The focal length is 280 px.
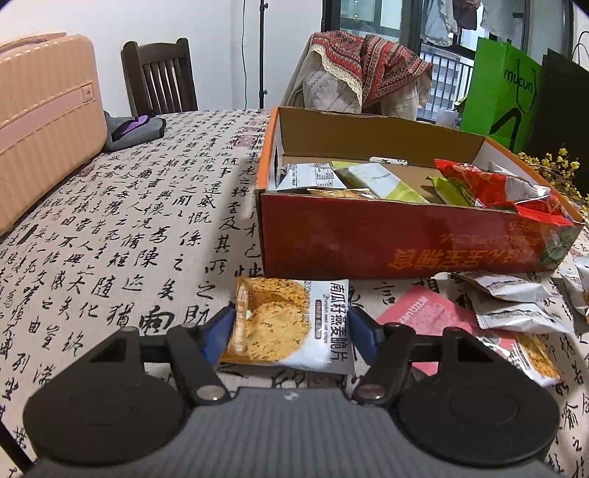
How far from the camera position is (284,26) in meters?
1.278

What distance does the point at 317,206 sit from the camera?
15.1 centimetres

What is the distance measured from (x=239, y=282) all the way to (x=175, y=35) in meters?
1.152

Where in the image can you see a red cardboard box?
(405, 243)

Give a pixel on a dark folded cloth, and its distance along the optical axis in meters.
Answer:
(133, 129), 0.447 meters

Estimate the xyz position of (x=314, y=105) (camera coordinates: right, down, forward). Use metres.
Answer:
(0.088, -0.540, 0.966)

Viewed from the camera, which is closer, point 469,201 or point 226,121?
point 469,201

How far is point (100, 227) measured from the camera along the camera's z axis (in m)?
0.238

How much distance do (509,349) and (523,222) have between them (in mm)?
98

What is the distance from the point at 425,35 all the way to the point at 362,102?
69.62 inches

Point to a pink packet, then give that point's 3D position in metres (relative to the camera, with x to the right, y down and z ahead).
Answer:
[423,313], at (0.089, 0.046, 0.167)

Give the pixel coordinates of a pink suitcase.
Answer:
[41,118]

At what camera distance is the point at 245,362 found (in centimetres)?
13.0

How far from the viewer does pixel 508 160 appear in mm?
284

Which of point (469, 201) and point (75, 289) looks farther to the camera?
point (469, 201)

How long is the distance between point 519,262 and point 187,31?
53.12 inches

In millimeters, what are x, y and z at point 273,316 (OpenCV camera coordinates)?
(-10, 38, 146)

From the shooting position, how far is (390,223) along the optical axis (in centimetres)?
15.9

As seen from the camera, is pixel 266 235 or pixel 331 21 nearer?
pixel 266 235

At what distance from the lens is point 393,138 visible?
0.342 meters

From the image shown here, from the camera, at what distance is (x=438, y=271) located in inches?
7.64
